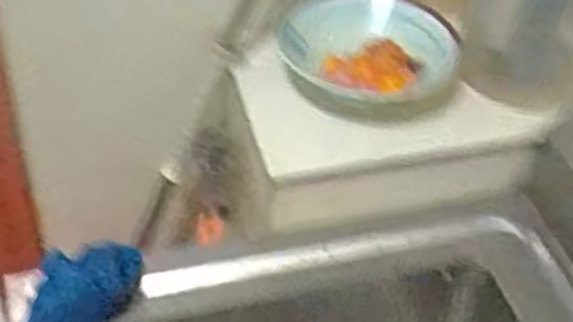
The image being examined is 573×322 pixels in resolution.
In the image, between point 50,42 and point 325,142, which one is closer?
point 325,142

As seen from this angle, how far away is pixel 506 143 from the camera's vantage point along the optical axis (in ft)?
2.967

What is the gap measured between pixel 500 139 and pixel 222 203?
32.3 centimetres

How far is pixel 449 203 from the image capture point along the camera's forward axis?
0.914 metres

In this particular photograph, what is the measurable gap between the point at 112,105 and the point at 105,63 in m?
0.070

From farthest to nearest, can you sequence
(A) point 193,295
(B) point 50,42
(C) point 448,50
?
1. (B) point 50,42
2. (C) point 448,50
3. (A) point 193,295

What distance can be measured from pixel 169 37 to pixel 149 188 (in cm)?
27.5

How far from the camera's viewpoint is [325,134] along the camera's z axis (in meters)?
0.964

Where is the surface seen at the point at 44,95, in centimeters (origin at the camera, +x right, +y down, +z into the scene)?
(-36.7, -10.0, 127.0)

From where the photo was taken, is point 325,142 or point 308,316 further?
point 325,142

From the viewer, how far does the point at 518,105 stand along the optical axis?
949 mm

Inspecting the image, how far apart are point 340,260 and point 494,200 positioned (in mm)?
181

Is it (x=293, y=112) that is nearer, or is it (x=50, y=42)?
(x=293, y=112)

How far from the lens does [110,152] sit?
4.191 ft

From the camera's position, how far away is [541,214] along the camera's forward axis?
2.836 feet

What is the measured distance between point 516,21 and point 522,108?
0.330 ft

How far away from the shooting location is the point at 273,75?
94.5 cm

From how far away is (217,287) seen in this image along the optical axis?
33.33 inches

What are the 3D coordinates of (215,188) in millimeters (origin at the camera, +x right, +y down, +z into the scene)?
(-83, 32, 971)

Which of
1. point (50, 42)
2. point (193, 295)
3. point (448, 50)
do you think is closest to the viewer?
point (193, 295)

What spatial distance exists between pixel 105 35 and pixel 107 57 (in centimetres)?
3.8

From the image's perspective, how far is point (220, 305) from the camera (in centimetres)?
84.4

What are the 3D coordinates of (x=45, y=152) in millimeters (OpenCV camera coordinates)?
(-378, -14, 1318)
